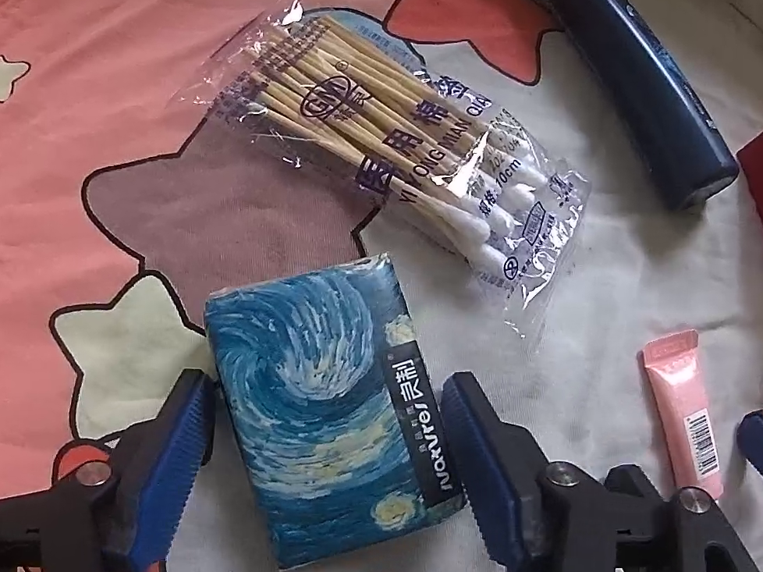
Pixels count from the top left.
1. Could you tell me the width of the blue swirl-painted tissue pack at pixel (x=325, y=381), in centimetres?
about 4.4 centimetres
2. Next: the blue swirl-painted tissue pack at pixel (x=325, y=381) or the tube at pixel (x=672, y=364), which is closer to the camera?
the blue swirl-painted tissue pack
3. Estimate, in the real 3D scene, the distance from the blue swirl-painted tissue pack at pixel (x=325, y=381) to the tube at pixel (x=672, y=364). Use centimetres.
about 11.2 centimetres
